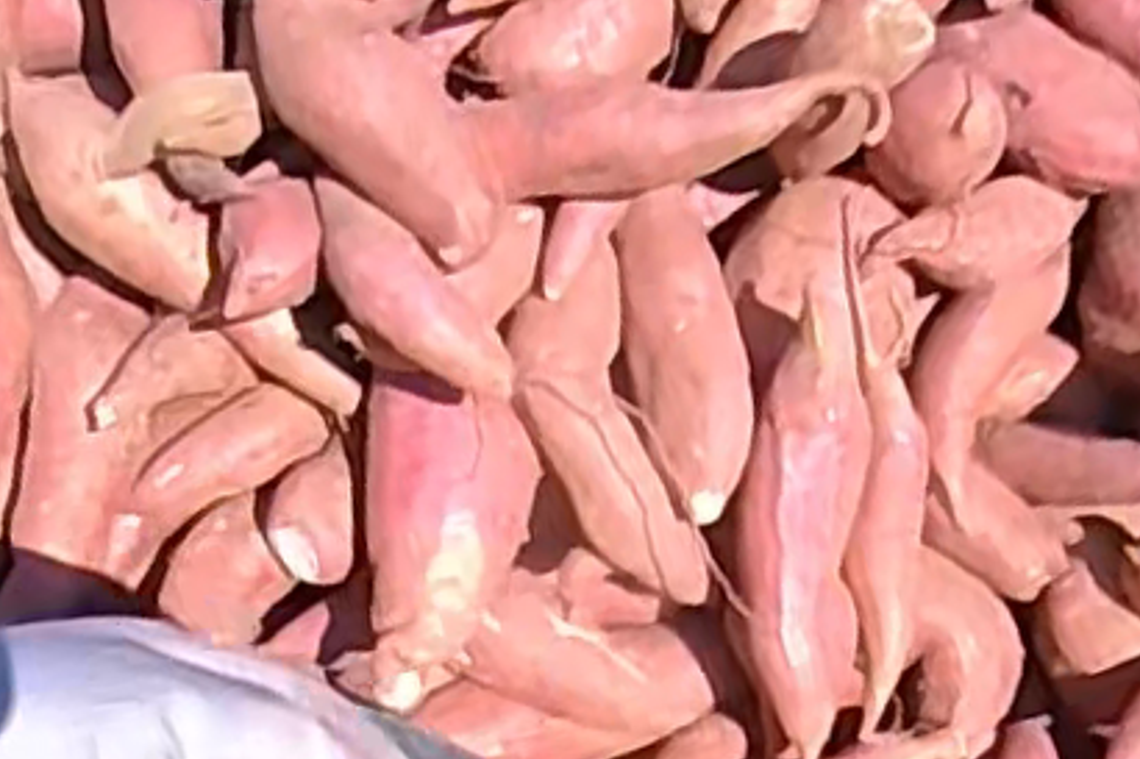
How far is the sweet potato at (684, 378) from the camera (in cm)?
67.0
